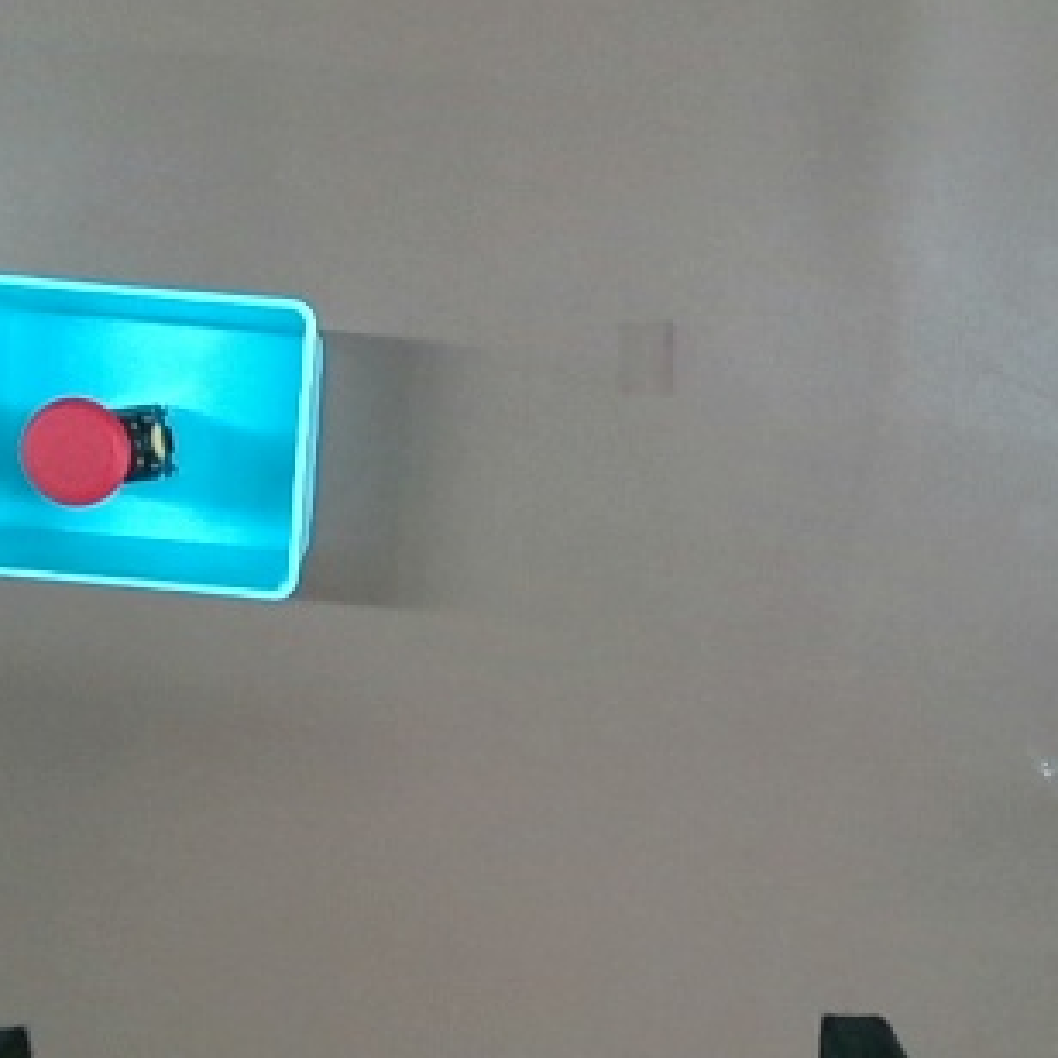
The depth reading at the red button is 18.8 inches.
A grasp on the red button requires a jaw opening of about 1.5 inches.
